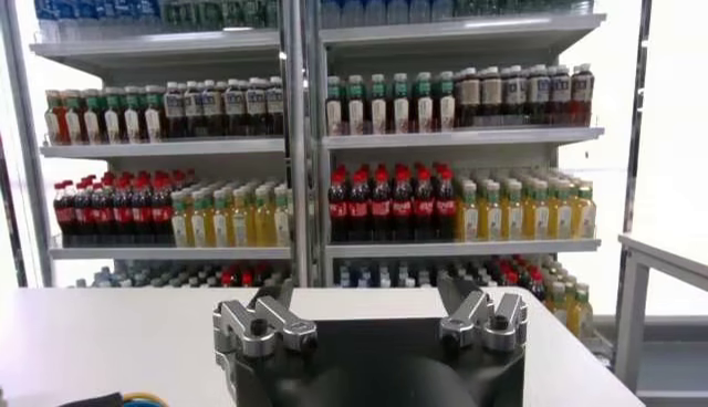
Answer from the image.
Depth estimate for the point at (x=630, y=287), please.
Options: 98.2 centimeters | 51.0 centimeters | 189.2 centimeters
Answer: 98.2 centimeters
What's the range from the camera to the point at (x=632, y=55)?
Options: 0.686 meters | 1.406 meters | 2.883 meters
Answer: 1.406 meters
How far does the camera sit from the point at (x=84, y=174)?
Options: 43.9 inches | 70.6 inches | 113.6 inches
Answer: 70.6 inches
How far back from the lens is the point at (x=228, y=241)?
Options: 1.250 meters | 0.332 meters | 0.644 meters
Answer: 1.250 meters
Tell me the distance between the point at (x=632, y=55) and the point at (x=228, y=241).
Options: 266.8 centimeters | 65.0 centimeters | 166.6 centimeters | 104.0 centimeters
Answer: 166.6 centimeters
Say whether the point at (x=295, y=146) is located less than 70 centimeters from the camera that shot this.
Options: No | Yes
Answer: No
